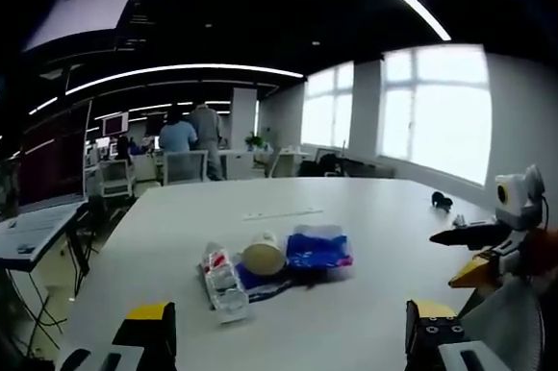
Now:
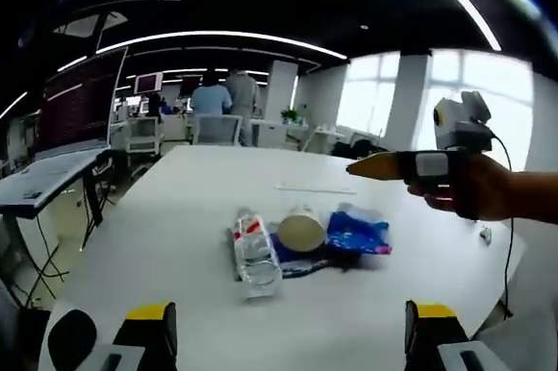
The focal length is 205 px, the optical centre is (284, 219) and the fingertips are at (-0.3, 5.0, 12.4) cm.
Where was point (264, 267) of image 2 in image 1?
[233, 294]
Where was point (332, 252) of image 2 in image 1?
[296, 271]
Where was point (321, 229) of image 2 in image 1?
[280, 253]
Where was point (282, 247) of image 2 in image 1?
[249, 273]
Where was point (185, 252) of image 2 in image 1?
[164, 289]
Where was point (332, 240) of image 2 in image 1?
[293, 261]
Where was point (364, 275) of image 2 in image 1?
[329, 288]
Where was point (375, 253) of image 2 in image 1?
[337, 266]
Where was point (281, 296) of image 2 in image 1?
[252, 318]
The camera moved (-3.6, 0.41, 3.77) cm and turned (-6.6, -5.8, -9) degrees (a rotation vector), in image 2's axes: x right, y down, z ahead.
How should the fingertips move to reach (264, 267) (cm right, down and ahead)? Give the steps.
In image 1: (233, 294)
Lens distortion: too large to triangulate
Estimated depth ≈ 27.8 cm
Right of the camera = (x - centre x) · depth / focal length = (264 - 284) · 27.8 / 205 = -2.7 cm
Down from the camera = (y - centre y) · depth / focal length = (267 - 219) · 27.8 / 205 = 6.5 cm
From the fingertips = (right, down, depth) - fingertips = (-2.7, 6.5, 27.8) - (-0.3, 5.0, 12.4) = (-2.4, 1.5, 15.4) cm
Between the fingers? no
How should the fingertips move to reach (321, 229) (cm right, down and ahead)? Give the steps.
In image 1: (280, 253)
Lens distortion: small
Without the rotation = (280, 253) rotated by (6.6, 5.8, 9) degrees = (297, 230)
Shift in x = 297 - 321 = -24 px
Pixels from centre = 297 - 284 = 13 px
Depth = (focal length · move right - pixels from centre · move ahead) / shift = (205 · (-3.6) - 13 · 3.77) / (-24) = (-738 - 49.01) / (-24) = -787.01 / (-24) = 32.8 cm
Right of the camera = (x - centre x) · depth / focal length = (321 - 284) · 32.8 / 205 = 5.9 cm
Down from the camera = (y - centre y) · depth / focal length = (229 - 219) · 32.8 / 205 = 1.6 cm
From the fingertips = (right, down, depth) - fingertips = (5.9, 1.6, 32.8) - (-0.3, 5.0, 12.4) = (6.2, -3.4, 20.4) cm
Between the fingers? no
